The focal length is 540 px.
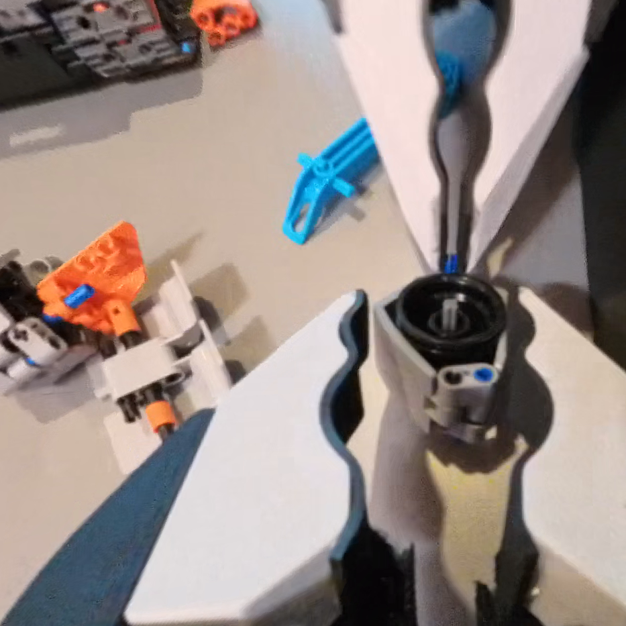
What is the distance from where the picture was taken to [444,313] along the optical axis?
0.14 metres

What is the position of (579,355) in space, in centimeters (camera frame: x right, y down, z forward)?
(5.2, 0.8, 9.6)

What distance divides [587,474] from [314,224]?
0.528ft

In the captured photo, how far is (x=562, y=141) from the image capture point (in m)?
0.20

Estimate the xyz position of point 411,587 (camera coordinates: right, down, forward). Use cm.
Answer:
(3.0, 8.2, 15.3)

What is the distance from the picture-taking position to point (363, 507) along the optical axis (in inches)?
3.03

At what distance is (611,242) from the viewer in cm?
15.6

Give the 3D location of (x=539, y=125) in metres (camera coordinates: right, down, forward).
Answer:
(0.058, -0.048, 0.132)

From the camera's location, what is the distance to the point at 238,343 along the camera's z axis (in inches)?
8.18

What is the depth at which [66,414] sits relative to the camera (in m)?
0.22

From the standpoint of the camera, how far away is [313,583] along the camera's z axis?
6.7cm

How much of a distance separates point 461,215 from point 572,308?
5.7 centimetres

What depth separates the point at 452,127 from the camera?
21.5 centimetres

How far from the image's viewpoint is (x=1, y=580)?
0.20m
